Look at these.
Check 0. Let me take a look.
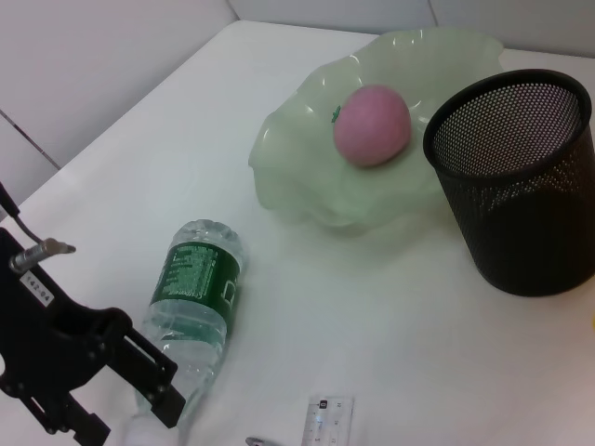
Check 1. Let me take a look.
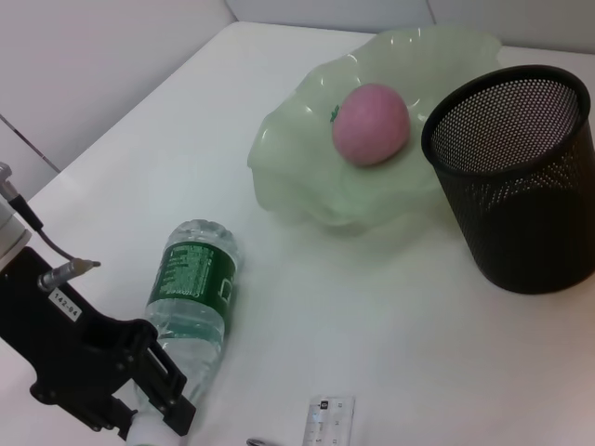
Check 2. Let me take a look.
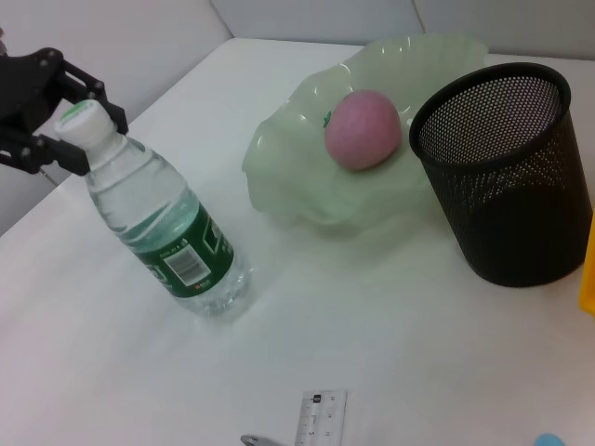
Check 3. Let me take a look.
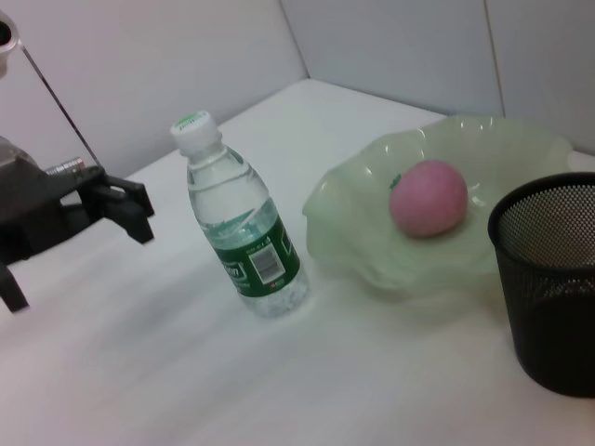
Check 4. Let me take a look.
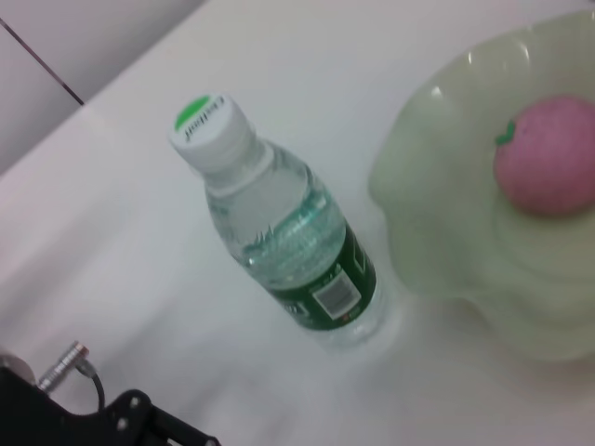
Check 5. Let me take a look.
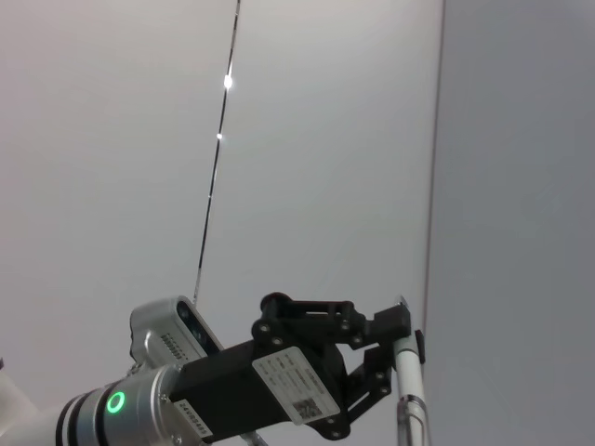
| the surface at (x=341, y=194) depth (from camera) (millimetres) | 885 |
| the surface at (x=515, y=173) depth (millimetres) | 752 |
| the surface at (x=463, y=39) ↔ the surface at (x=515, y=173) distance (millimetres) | 290 |
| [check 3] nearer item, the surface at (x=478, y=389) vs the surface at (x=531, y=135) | surface at (x=478, y=389) |
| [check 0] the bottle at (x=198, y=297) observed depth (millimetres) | 399 |
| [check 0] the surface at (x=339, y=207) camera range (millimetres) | 464 |
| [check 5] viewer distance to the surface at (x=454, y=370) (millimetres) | 788 |
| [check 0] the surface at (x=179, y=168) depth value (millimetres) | 640 |
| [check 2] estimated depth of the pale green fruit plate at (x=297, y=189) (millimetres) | 487 |
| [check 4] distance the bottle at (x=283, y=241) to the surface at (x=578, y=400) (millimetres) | 166 |
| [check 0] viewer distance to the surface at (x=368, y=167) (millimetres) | 476 |
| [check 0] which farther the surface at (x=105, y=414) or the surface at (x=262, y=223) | surface at (x=262, y=223) |
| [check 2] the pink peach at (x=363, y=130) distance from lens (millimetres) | 449 |
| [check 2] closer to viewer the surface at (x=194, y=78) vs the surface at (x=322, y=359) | surface at (x=322, y=359) |
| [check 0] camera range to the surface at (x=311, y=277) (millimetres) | 430 |
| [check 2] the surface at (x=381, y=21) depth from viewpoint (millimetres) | 603 |
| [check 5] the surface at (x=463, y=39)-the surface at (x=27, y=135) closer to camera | surface at (x=27, y=135) |
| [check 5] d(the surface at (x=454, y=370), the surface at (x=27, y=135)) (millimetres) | 668 |
